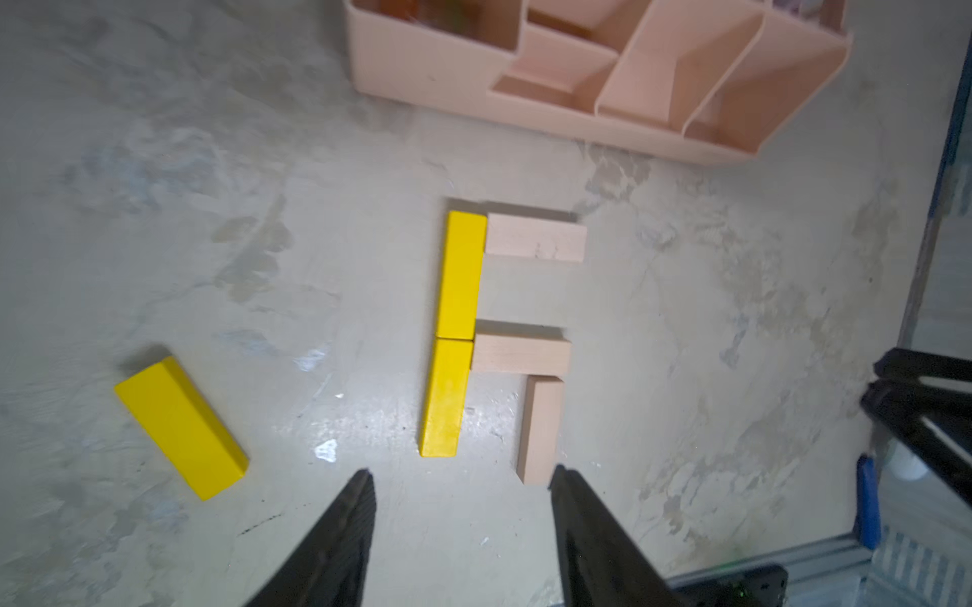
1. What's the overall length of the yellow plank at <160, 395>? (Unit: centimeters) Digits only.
8.7
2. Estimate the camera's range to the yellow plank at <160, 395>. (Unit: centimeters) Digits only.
21.1
